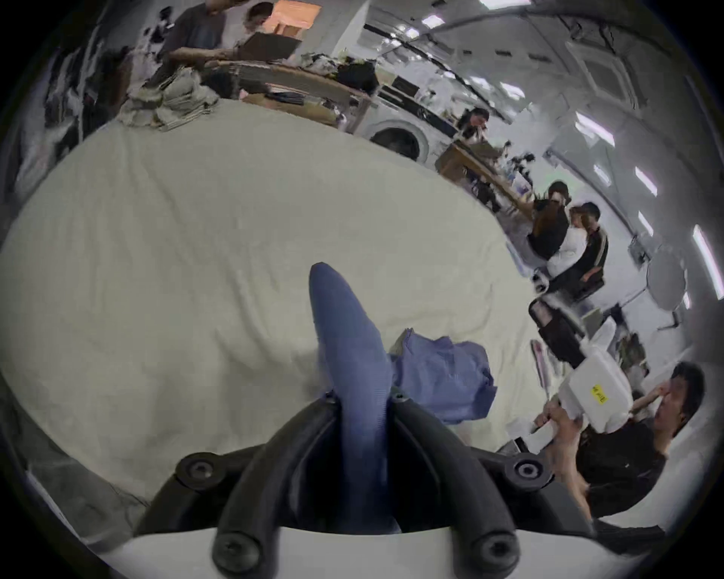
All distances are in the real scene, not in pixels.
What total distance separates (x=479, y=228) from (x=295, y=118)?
0.882m

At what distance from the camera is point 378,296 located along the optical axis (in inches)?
13.29

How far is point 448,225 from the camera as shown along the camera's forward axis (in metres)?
0.626

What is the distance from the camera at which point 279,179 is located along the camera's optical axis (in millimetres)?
378

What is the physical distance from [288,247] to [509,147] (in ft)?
19.069

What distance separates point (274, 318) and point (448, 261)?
422 mm

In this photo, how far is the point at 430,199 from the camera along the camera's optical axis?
0.682m

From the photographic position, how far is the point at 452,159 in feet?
4.072

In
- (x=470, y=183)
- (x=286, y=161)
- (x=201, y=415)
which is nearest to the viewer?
(x=201, y=415)

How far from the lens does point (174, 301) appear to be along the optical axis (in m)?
0.189

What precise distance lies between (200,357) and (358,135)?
4.498 ft

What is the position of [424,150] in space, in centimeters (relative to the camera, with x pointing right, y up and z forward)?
(40.3, 91.3, 117.6)

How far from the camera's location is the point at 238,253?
0.854 ft

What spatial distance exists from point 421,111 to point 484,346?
1.289m

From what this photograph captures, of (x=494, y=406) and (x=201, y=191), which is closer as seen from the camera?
(x=201, y=191)

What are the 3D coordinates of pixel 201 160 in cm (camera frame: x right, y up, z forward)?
(-33.2, 27.0, 30.7)

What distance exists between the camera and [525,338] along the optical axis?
0.526m

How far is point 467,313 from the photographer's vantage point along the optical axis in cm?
42.9

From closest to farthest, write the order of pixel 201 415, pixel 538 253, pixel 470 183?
pixel 201 415, pixel 538 253, pixel 470 183

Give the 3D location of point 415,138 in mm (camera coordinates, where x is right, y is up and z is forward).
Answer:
(336, 955, 1108)

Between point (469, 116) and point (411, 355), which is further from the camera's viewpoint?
point (469, 116)

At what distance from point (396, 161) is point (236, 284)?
2.728 feet

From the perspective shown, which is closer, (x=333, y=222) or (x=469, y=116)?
(x=333, y=222)
